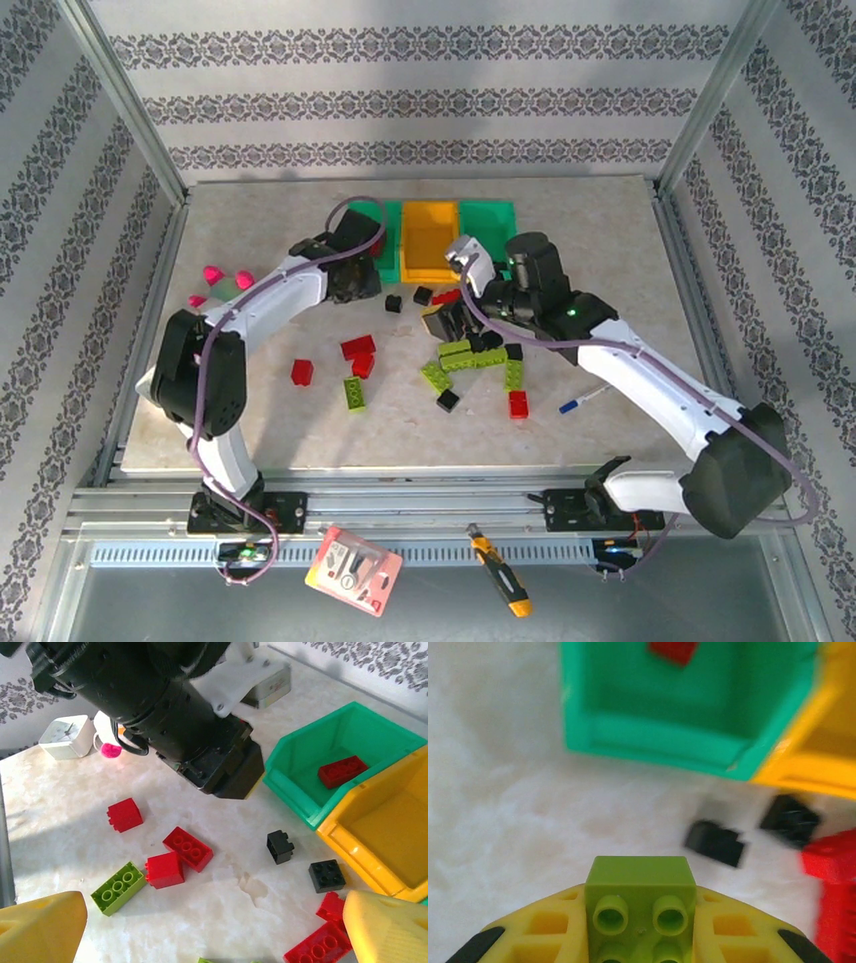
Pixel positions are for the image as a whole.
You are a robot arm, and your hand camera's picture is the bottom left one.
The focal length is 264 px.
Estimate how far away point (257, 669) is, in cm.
20.7
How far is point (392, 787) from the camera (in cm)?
34.1
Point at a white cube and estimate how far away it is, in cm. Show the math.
Pixel: (67, 735)
Opposite edges: (39, 741), (93, 734)
Span in the image = √((93 - 39)² + (741 - 734)²) = 54 px
Actual span ≈ 10.0 cm
Depth = focal length × actual span / span in the image = 264 × 10.0 / 54 = 48.9 cm
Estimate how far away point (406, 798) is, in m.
0.37
